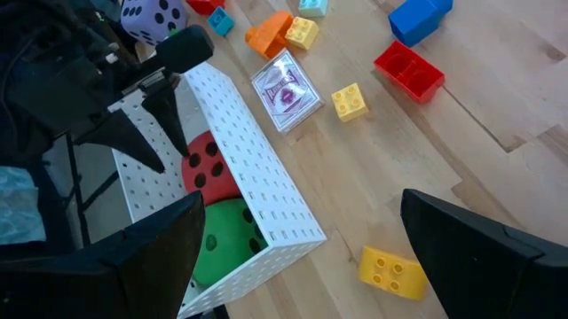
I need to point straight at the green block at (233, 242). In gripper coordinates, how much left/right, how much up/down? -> 6.0 centimetres left, 12.7 centimetres down.
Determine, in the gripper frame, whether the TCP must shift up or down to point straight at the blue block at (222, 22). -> Up.
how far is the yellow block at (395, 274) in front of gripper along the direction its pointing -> 11.8 centimetres.
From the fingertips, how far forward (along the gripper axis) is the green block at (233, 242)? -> 14.8 centimetres.
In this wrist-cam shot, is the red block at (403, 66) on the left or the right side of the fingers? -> Right.
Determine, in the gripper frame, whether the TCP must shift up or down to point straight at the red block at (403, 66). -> Up.
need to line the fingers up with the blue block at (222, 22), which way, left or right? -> Left.
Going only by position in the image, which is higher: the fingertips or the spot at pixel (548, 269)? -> The fingertips.
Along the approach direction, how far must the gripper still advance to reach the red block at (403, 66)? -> 20.3 centimetres.
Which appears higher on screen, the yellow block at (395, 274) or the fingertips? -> The fingertips.
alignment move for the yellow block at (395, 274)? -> 9.5 centimetres right, 14.1 centimetres down.
